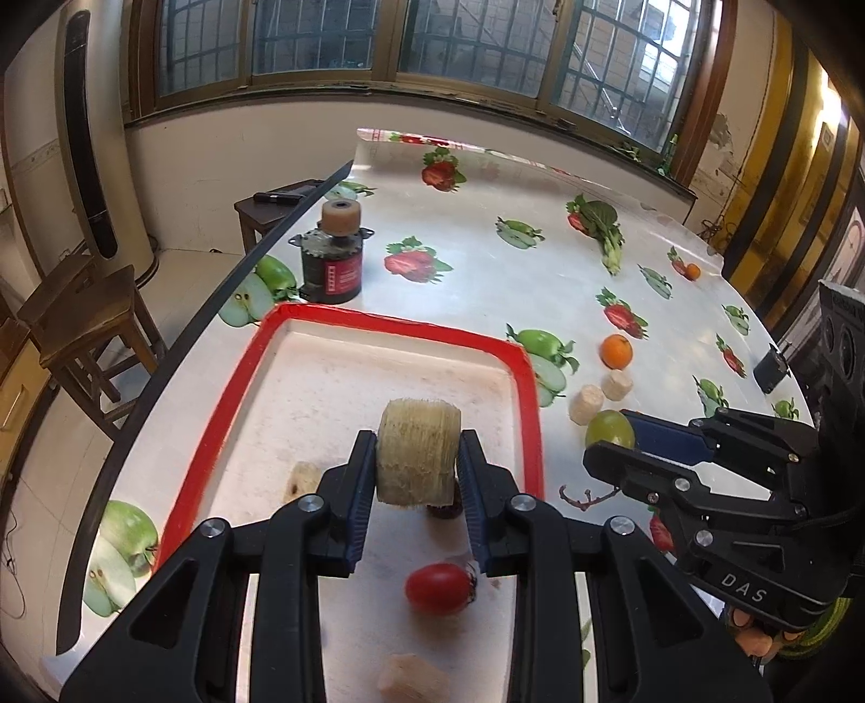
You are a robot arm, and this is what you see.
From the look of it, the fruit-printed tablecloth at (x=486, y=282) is 35.9 centimetres from the camera.
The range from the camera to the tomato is 13.8 centimetres.
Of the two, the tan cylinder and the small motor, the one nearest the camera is the tan cylinder.
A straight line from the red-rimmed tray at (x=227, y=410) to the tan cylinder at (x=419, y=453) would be 14.9 centimetres long.
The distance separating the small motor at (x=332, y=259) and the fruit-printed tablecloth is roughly 17.5 centimetres.
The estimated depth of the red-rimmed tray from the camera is 19.0 centimetres.
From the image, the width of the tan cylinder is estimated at 2.7 centimetres.
